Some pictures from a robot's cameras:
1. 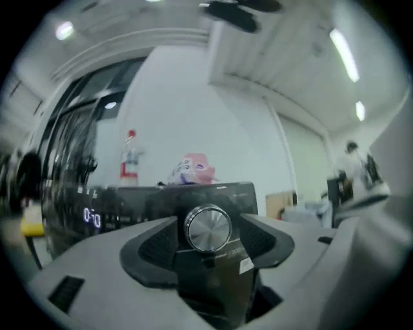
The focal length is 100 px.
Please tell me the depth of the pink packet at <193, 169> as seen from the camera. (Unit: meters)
Around 0.383 m.

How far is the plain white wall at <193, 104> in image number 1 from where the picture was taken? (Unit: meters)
Around 1.059 m.

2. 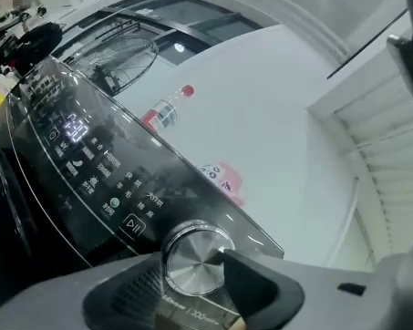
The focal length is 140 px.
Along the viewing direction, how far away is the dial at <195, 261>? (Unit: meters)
Around 0.097 m.

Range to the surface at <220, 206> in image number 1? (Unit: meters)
Around 0.136 m.

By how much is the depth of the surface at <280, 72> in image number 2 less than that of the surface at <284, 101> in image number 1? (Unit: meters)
0.231 m.

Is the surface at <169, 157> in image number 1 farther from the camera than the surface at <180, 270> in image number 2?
Yes.

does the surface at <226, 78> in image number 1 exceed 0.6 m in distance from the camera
Yes.

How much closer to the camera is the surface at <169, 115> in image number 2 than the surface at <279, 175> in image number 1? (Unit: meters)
0.811 m.

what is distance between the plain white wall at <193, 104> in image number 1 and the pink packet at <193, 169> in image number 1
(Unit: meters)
Around 1.031 m.

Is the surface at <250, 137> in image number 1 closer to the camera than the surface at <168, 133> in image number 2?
No.

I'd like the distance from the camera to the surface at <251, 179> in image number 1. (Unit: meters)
Around 1.010 m.

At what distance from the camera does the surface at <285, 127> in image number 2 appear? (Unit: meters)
Around 1.133 m.

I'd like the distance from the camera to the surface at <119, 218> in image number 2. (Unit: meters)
Around 0.094 m.

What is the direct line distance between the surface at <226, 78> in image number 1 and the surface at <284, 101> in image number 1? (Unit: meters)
Around 1.409 m.

